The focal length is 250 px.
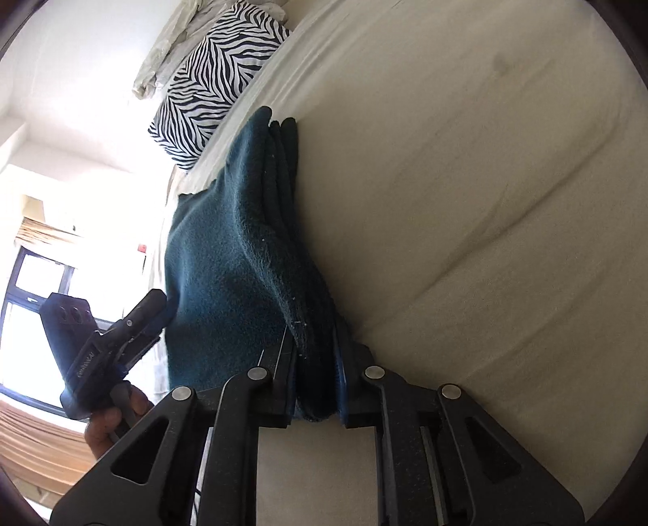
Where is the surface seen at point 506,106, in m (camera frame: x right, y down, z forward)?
(0.103, -0.086, 0.088)

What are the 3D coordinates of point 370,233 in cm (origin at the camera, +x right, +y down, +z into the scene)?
(2.9, -1.6, 14.2)

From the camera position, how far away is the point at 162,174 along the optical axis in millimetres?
1975

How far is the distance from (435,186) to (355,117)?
103 millimetres

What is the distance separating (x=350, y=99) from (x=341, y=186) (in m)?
0.10

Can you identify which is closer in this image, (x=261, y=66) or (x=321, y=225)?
(x=321, y=225)

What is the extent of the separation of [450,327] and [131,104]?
88.42 inches

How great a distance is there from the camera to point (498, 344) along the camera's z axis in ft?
0.25

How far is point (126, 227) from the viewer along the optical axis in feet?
6.49

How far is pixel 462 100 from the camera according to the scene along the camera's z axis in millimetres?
109

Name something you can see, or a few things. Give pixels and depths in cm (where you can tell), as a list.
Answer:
- bright window (31,316)
- sheet (466,202): 10.4 cm
- sweater (227,258)

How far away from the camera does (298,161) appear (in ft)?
0.71

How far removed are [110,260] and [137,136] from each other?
1.37 meters

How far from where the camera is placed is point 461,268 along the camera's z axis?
0.10 meters

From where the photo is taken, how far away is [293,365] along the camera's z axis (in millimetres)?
86

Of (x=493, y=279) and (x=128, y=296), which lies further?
(x=128, y=296)

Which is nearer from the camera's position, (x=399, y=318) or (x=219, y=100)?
(x=399, y=318)

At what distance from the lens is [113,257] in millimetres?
2029
